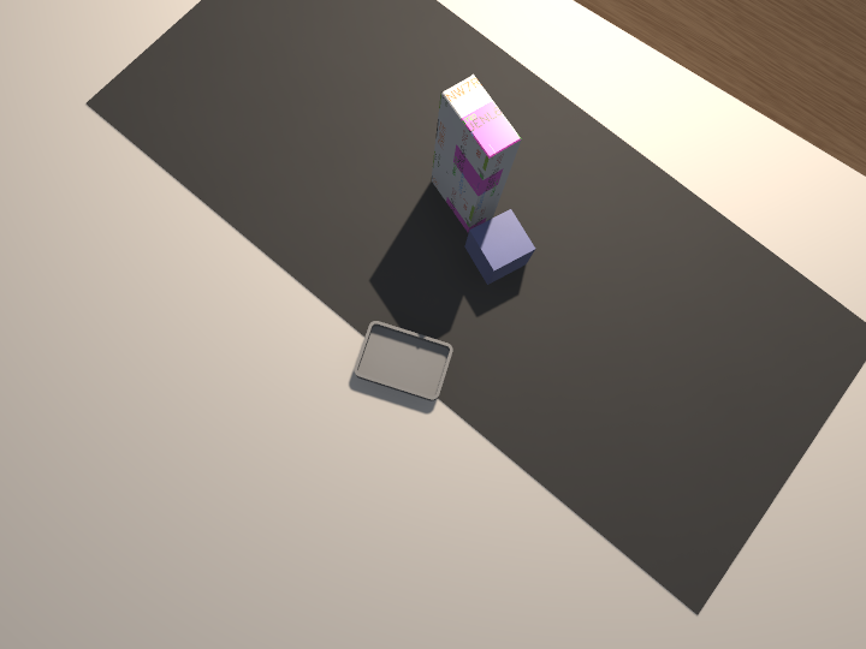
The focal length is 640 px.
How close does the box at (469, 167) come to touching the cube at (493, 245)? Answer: 0.9 cm
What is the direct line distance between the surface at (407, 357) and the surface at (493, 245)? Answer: 10.9 cm
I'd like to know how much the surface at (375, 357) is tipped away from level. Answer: 0 deg
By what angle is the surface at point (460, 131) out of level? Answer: 90 deg
